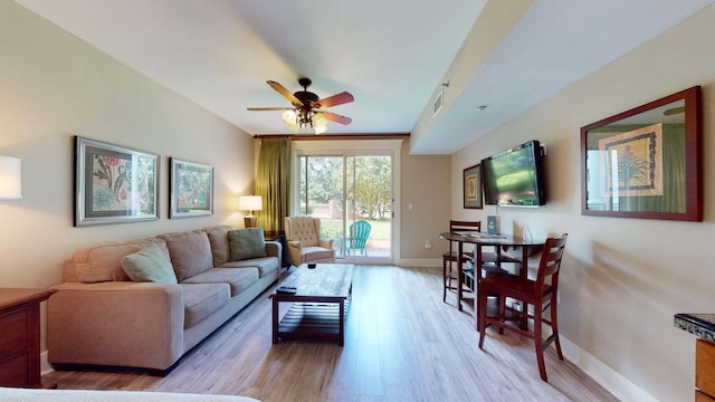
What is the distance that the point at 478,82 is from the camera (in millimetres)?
2084

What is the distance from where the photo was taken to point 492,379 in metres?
1.95

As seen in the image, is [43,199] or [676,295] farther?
[43,199]

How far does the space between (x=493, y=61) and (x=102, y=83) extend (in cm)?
315

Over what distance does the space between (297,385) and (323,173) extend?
4.02 metres

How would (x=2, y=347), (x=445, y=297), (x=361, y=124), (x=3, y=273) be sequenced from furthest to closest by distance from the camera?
(x=361, y=124)
(x=445, y=297)
(x=3, y=273)
(x=2, y=347)

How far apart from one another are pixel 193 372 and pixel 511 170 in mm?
3324

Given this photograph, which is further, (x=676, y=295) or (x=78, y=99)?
(x=78, y=99)

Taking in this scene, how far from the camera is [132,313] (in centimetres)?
194

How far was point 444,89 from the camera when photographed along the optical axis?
2.79 metres

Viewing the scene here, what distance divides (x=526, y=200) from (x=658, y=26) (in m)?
1.54

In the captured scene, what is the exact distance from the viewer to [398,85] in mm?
3037

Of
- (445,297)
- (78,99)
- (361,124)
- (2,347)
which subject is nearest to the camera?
(2,347)

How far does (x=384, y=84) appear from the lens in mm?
3008

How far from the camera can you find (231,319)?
287cm

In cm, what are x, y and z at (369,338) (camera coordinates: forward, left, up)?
(250, -11, -124)

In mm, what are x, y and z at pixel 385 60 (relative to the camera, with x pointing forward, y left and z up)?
(2514, -258, 1269)

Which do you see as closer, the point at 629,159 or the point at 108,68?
the point at 629,159

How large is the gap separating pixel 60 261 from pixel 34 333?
0.76 m

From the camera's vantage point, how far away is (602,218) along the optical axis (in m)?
1.94

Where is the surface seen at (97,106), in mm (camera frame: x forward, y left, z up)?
(2383, 2229, 810)

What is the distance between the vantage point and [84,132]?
2275mm

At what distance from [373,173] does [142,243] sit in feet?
12.4
